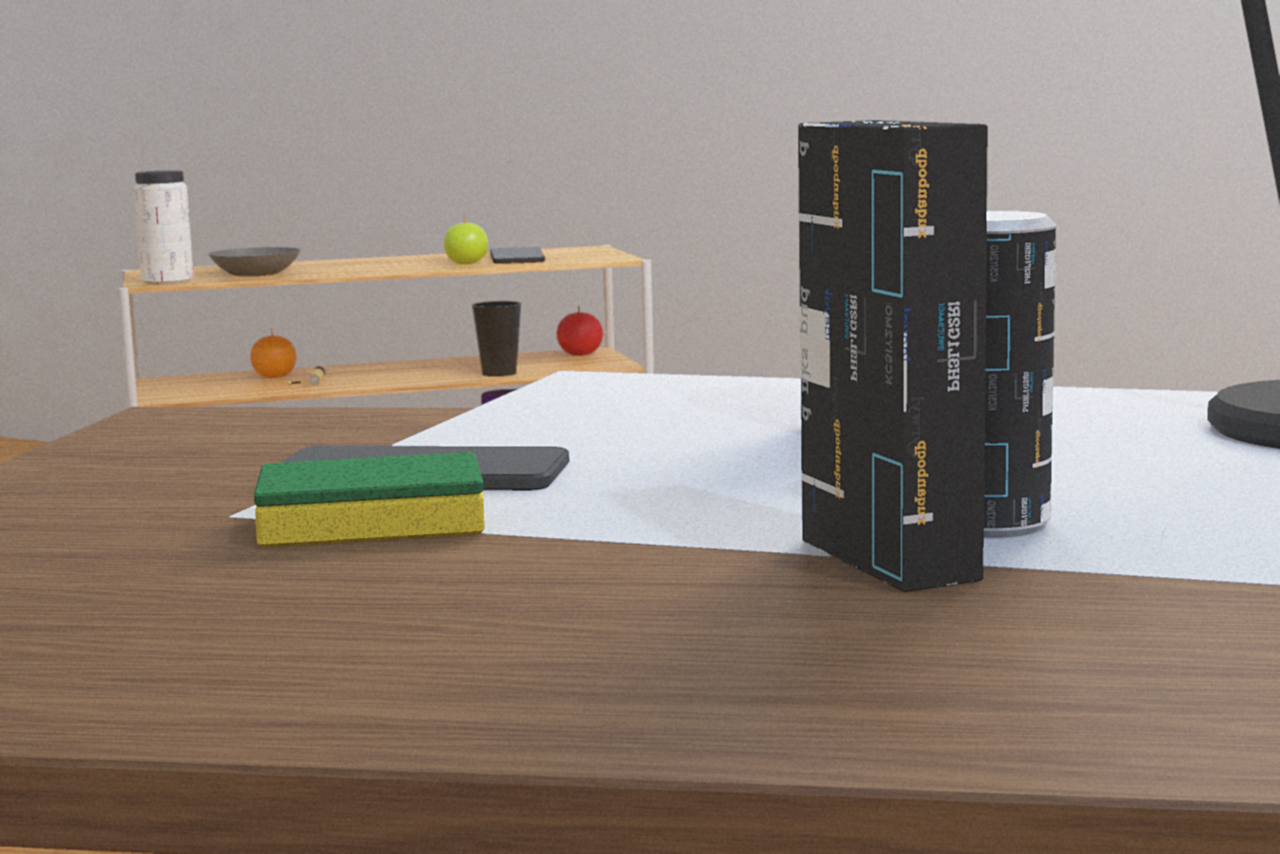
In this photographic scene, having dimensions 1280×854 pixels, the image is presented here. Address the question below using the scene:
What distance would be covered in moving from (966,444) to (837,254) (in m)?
0.091

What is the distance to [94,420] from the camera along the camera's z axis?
5.374 m

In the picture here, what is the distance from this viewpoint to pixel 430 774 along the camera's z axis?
53.4cm

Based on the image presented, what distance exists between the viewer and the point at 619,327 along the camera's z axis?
14.405ft

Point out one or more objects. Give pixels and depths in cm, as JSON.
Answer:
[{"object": "box", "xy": [894, 346], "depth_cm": 68.6}]

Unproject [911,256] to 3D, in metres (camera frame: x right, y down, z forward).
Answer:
(0.100, -0.063, 0.674)

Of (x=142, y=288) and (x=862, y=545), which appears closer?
(x=862, y=545)

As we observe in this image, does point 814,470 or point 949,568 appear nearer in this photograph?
point 949,568

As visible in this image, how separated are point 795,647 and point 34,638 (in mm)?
279

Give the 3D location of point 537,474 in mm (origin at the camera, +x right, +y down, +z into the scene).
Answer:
(-49, 23, 883)

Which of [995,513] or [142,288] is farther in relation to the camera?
[142,288]

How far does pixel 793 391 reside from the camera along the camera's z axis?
113.0 centimetres

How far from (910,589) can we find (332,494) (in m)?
0.255

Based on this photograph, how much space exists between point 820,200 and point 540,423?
14.04 inches

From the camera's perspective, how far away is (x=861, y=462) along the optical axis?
0.720m

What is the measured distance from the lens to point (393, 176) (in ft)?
15.268

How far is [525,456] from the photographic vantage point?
3.028 ft

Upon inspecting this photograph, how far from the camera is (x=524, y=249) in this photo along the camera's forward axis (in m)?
2.693
